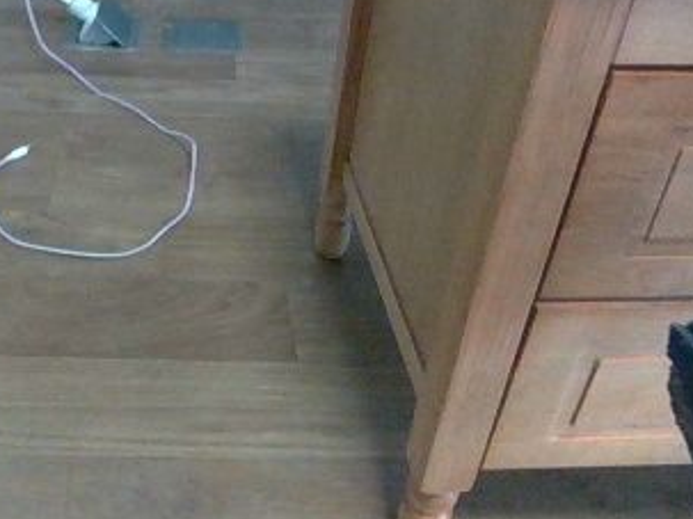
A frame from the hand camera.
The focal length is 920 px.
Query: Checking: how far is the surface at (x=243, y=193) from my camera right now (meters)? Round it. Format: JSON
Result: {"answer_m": 1.11}
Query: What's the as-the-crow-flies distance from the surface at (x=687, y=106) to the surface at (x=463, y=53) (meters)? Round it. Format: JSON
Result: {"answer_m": 0.13}
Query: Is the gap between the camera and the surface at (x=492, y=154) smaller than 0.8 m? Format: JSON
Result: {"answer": true}
